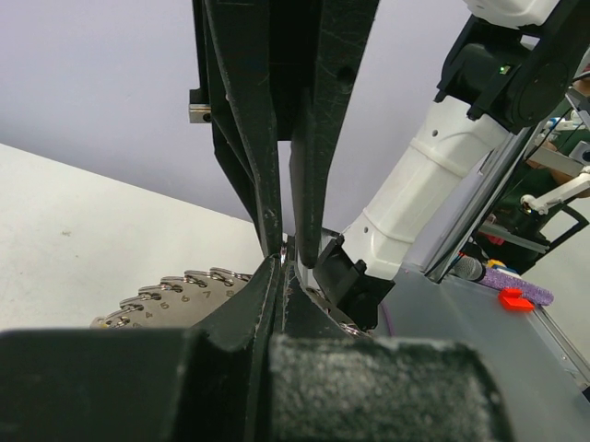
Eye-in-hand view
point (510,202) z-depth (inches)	51.5
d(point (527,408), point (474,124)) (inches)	17.7
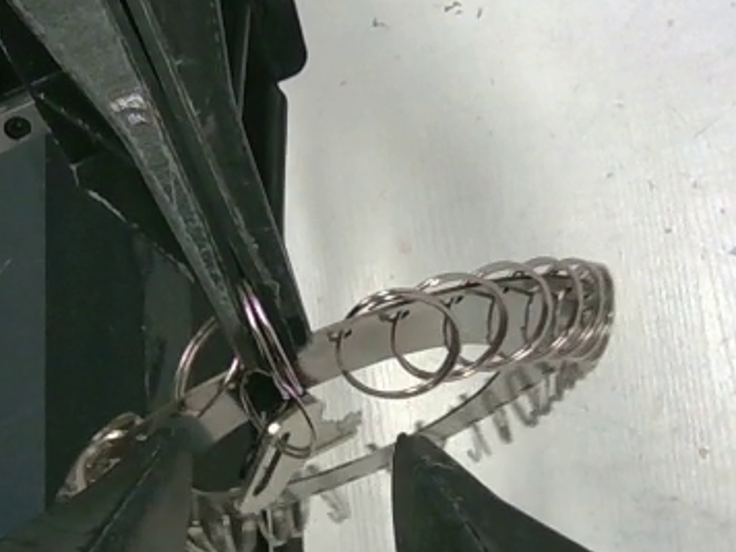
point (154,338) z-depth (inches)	18.2
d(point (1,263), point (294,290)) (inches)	17.2
